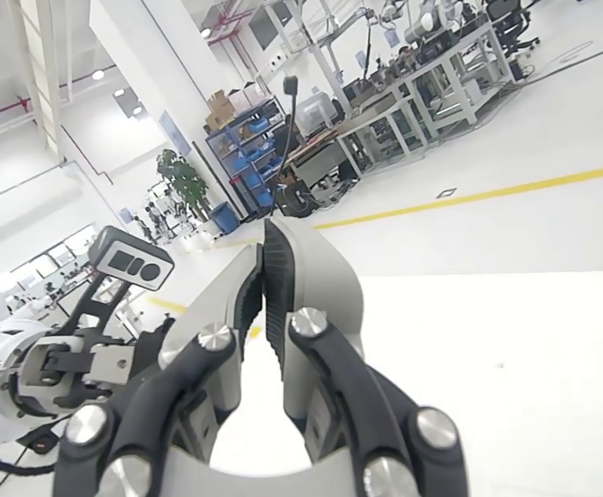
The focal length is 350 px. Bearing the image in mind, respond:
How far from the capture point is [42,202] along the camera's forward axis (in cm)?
591.5

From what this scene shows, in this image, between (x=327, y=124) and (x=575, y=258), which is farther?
(x=327, y=124)

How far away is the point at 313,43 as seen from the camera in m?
4.35

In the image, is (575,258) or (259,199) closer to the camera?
(575,258)

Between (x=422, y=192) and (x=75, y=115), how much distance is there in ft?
21.08

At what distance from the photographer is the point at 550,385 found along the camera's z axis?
39.6 centimetres

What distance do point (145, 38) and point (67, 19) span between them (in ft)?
5.33

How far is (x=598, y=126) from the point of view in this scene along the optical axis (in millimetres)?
2415

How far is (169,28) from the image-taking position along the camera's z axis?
462.6cm

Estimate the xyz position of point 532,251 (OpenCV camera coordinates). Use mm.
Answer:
(1043, 8, 1739)

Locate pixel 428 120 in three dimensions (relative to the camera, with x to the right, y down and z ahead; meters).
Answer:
(1.325, -1.383, 3.870)

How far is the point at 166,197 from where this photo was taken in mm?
6342

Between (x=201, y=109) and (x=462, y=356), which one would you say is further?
(x=201, y=109)

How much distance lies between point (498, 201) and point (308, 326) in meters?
2.52

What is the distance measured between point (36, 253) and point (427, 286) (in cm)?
686.2

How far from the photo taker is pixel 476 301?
55.2cm

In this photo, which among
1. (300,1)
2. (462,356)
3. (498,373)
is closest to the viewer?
(498,373)

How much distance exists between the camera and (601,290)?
0.46 meters

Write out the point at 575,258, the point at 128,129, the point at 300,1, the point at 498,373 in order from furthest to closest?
the point at 128,129 > the point at 300,1 > the point at 575,258 > the point at 498,373

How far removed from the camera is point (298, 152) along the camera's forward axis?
4284 millimetres

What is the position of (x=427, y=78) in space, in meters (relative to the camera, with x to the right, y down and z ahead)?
(1.374, -1.907, 4.022)

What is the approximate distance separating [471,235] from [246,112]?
366.7cm

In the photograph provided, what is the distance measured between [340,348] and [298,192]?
174.41 inches
